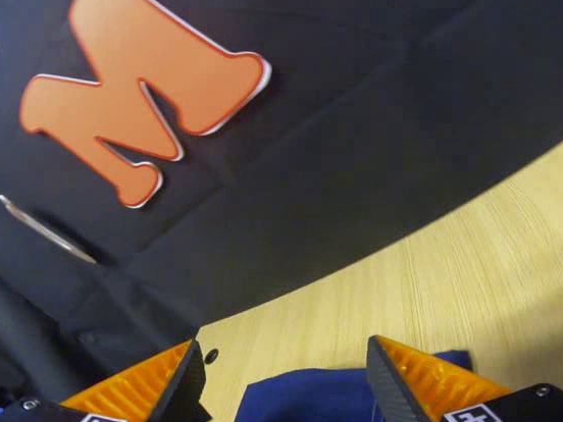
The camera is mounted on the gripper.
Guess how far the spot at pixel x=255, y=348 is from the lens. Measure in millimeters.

656 mm.

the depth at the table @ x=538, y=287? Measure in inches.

12.2 in.

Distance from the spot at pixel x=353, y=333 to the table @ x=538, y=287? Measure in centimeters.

30.3 cm.

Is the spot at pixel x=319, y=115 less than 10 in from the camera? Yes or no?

No.

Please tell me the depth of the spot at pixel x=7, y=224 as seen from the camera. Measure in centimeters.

58.5 cm.

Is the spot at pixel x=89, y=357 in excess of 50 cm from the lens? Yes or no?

Yes.

